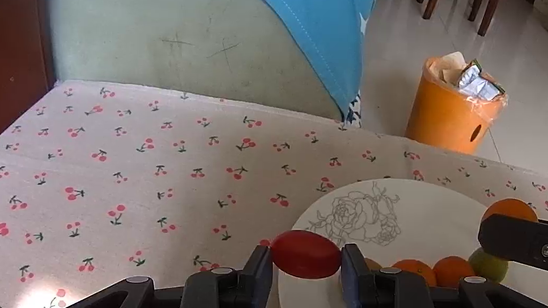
In this photo, would you say the cherry-print cloth at (111,182) is down or up from the red tomato at (307,255)?
[1] up [2] down
[1]
Pretend the robot grabs the cherry-print cloth at (111,182) and brings it to the white plate at (397,219). Does the gripper carry it left or right in the frame?
[1] left [2] right
[2]
Hey, can you tell me whether the red tomato at (307,255) is closer to the camera or farther from it than the cherry-print cloth at (111,182)?
[1] farther [2] closer
[2]
